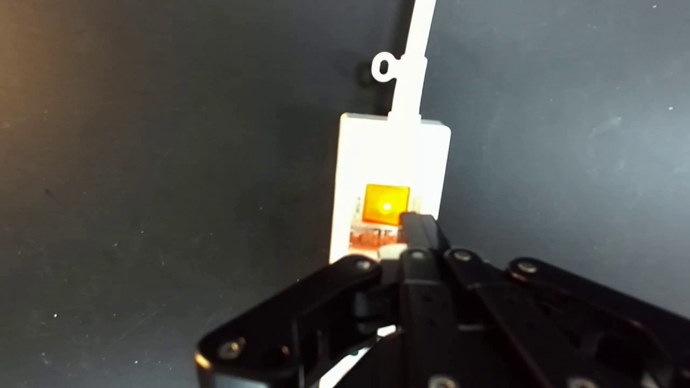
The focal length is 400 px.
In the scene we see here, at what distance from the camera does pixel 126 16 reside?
0.198 m

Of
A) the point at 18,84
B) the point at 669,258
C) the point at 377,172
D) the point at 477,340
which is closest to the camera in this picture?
the point at 477,340

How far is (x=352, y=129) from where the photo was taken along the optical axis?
177 mm

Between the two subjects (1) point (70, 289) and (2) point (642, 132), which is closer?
(2) point (642, 132)

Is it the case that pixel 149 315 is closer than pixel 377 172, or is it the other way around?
pixel 377 172

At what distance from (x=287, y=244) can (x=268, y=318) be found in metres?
0.138

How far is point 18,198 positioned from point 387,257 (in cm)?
21.8

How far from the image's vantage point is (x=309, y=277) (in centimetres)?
11.3

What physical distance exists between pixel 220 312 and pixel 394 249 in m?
0.147

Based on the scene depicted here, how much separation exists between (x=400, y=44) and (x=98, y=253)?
8.18 inches

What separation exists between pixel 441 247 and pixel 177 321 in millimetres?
185

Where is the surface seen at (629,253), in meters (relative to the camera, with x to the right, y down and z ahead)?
(0.167, 0.034, 0.235)

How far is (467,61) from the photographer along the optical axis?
20.4cm

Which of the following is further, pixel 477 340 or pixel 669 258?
pixel 669 258

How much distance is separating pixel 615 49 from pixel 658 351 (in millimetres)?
171

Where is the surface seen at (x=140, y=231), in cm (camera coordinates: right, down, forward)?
(-11.9, 2.1, 22.9)

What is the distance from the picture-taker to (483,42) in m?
0.202

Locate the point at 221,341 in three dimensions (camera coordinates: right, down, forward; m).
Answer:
(-0.028, 0.032, 0.087)

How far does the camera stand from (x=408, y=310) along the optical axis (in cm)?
9.3

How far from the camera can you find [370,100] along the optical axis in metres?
0.209

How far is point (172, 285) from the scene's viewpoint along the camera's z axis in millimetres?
239

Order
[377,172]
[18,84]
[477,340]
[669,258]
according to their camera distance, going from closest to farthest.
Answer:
1. [477,340]
2. [377,172]
3. [18,84]
4. [669,258]

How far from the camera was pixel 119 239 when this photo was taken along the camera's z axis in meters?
0.231
